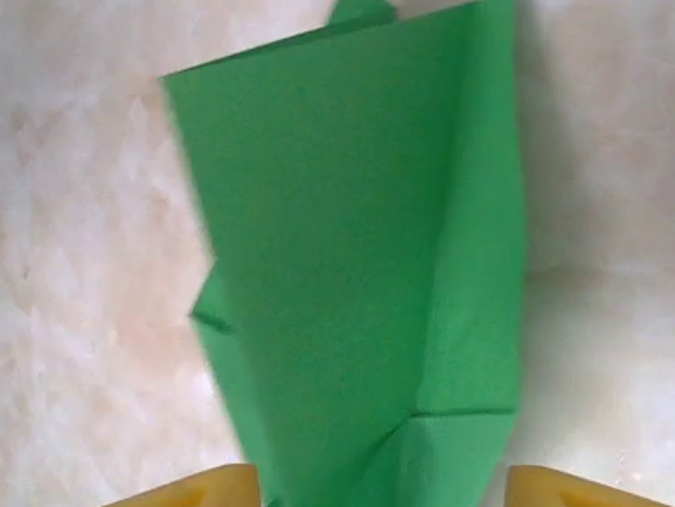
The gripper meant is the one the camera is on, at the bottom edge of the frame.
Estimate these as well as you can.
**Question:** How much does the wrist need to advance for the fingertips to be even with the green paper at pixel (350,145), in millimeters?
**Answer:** 75 mm

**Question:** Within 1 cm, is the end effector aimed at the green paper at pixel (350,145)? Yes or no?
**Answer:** no

